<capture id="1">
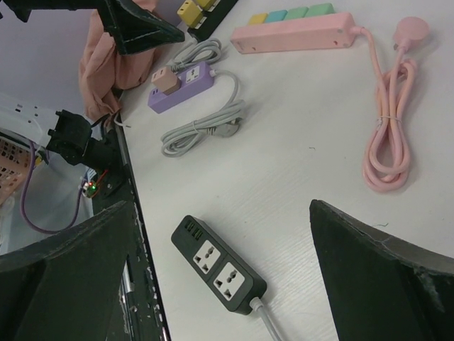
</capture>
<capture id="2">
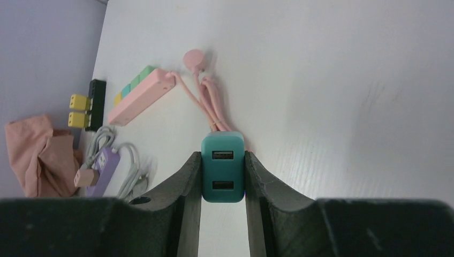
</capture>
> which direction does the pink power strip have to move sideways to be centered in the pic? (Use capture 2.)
right
